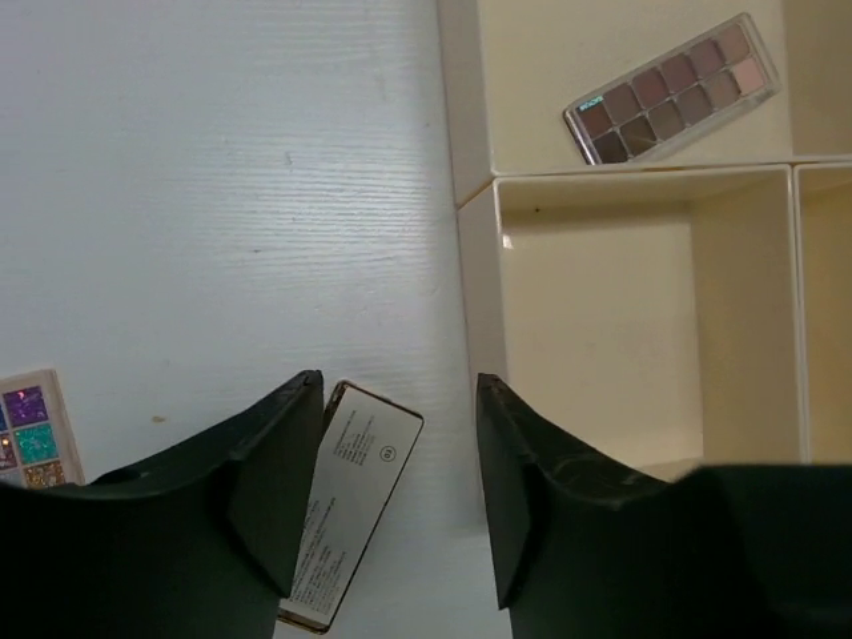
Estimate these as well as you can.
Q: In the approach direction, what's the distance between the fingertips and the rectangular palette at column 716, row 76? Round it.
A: approximately 23 cm
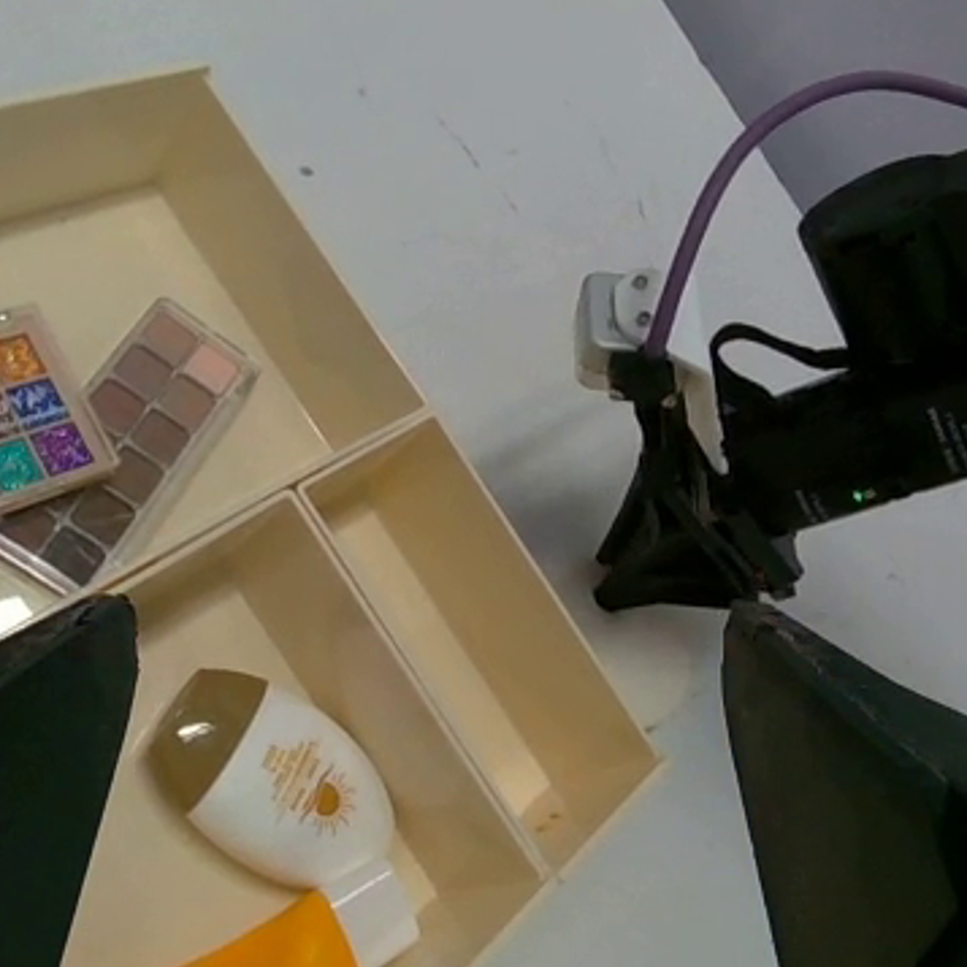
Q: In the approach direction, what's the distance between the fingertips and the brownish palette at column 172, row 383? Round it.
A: approximately 23 cm
